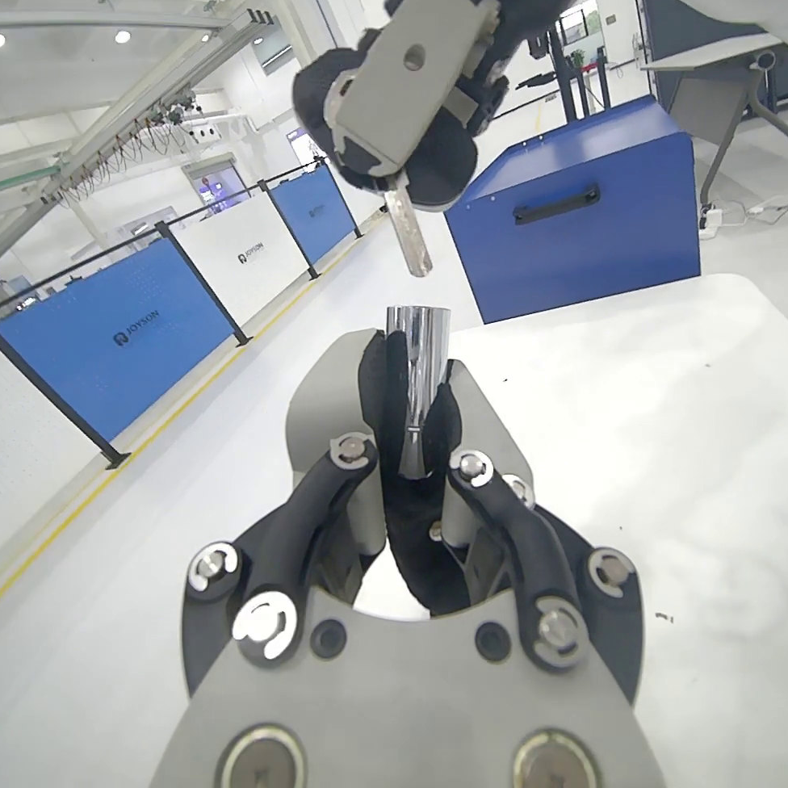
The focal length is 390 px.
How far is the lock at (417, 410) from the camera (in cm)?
11.5
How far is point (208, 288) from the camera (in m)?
3.375
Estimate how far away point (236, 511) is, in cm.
161.6
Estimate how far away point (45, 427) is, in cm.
234.0
